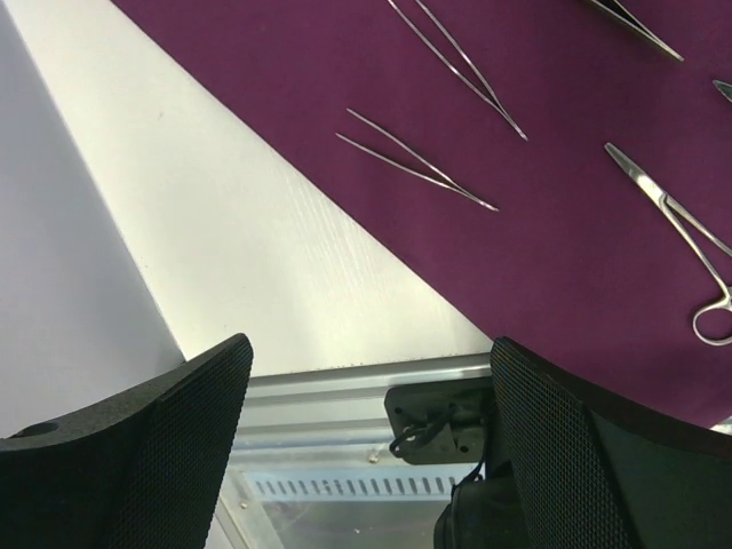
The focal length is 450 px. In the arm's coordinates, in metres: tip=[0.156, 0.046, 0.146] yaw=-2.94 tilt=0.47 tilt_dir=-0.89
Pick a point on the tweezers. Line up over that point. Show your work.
Tweezers: at (446, 182)
Spot straight below the gripper: (424, 216)
Offset right in the picture ≈ 0.011 m
Offset up in the picture ≈ 0.021 m
Picture right, in the arm's axes = (cos(yaw), sin(yaw)) = (cos(-2.94), sin(-2.94)) = (-0.980, -0.200)
Picture up, in the arm's axes = (-sin(yaw), cos(yaw)) = (0.200, -0.980)
Move = offset right × picture right + offset up × picture up = 0.011 × (-0.980, -0.200) + 0.021 × (0.200, -0.980) = (-0.007, -0.023) m
Target = tip + move = (0.156, 0.046) + (-0.007, -0.023) = (0.149, 0.023) m
Length of the move = √((-0.007)² + (-0.023)²) = 0.024 m
Lined up already (within 0.02 m)? 0.024 ≥ 0.02, so no
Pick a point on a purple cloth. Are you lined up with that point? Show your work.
Purple cloth: at (580, 271)
Spot straight below the gripper: (424, 216)
Offset right in the picture ≈ 0.093 m
Offset up in the picture ≈ -0.027 m
Picture right, in the arm's axes = (cos(yaw), sin(yaw)) = (cos(-2.94), sin(-2.94)) = (-0.980, -0.200)
Picture up, in the arm's axes = (-sin(yaw), cos(yaw)) = (0.200, -0.980)
Move = offset right × picture right + offset up × picture up = 0.093 × (-0.980, -0.200) + (-0.027) × (0.200, -0.980) = (-0.097, 0.008) m
Target = tip + move = (0.156, 0.046) + (-0.097, 0.008) = (0.059, 0.054) m
Length of the move = √((-0.097)² + 0.008²) = 0.097 m
Lined up (within 0.02 m)? 0.097 ≥ 0.02, so no
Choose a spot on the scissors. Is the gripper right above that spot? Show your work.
Scissors: at (667, 205)
Spot straight below the gripper: (424, 216)
Offset right in the picture ≈ 0.130 m
Offset up in the picture ≈ 0.016 m
Picture right, in the arm's axes = (cos(yaw), sin(yaw)) = (cos(-2.94), sin(-2.94)) = (-0.980, -0.200)
Picture up, in the arm's axes = (-sin(yaw), cos(yaw)) = (0.200, -0.980)
Move = offset right × picture right + offset up × picture up = 0.130 × (-0.980, -0.200) + 0.016 × (0.200, -0.980) = (-0.124, -0.042) m
Target = tip + move = (0.156, 0.046) + (-0.124, -0.042) = (0.032, 0.004) m
Length of the move = √((-0.124)² + (-0.042)²) = 0.131 m
Lined up (within 0.02 m)? 0.131 ≥ 0.02, so no
